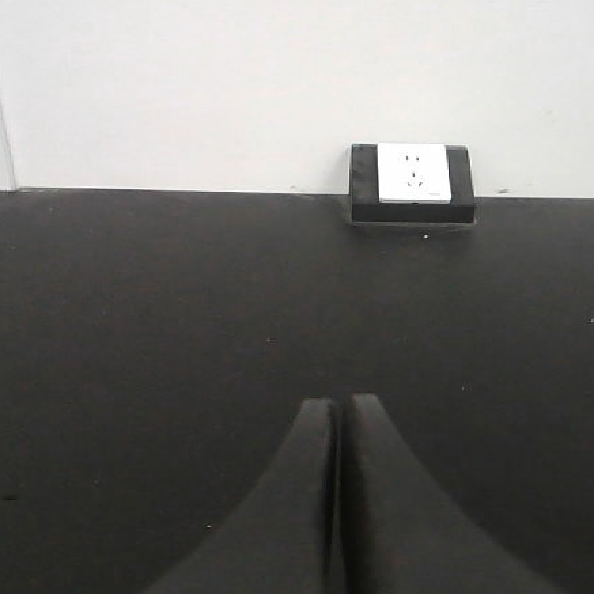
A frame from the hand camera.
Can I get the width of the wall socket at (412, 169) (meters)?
0.083 meters
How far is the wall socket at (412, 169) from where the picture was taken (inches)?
31.6 inches
